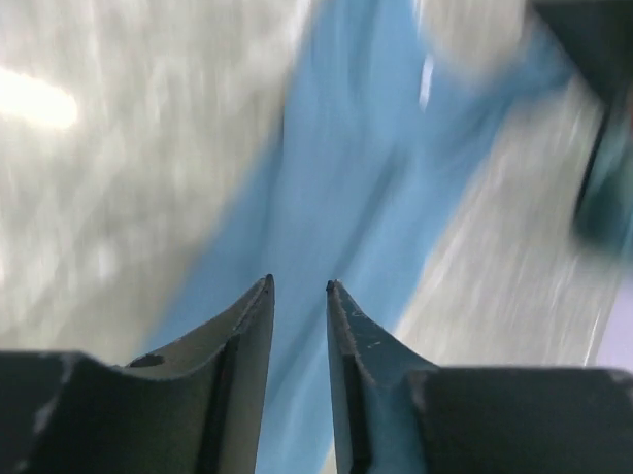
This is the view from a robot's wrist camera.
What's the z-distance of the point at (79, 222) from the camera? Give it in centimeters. 23.8 cm
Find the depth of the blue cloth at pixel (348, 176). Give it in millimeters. 331 mm
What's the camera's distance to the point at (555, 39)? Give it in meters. 0.196 m
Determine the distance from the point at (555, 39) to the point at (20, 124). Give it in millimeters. 280 mm
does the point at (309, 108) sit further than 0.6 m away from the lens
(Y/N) N
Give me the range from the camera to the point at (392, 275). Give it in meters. 0.373 m
